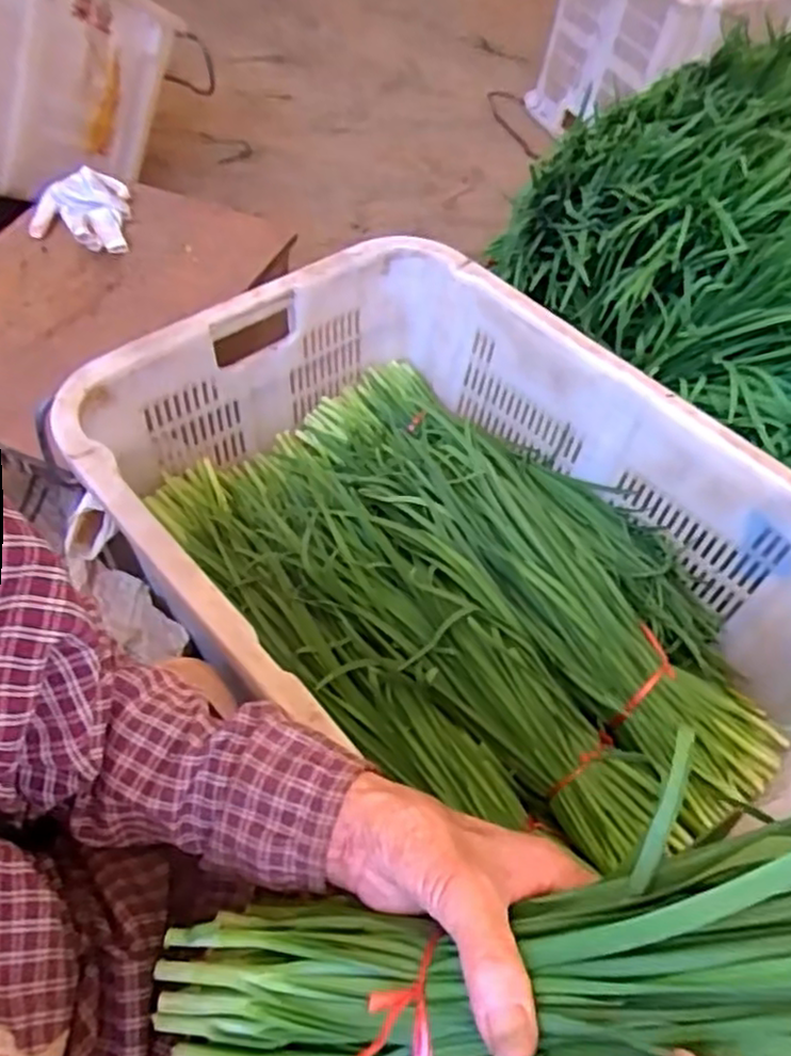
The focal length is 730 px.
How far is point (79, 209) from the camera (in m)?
0.903
